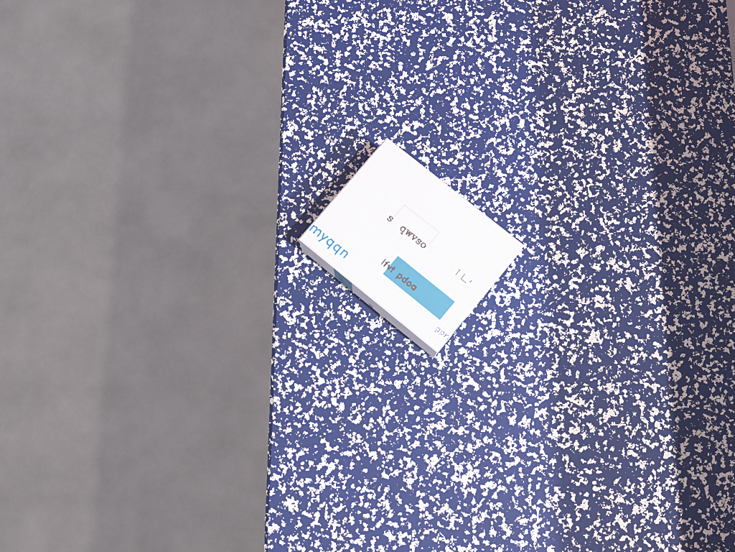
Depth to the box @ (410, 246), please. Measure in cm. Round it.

45

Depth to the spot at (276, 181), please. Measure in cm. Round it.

119

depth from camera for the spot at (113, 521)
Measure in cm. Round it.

110

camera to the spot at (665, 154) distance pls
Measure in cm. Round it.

48

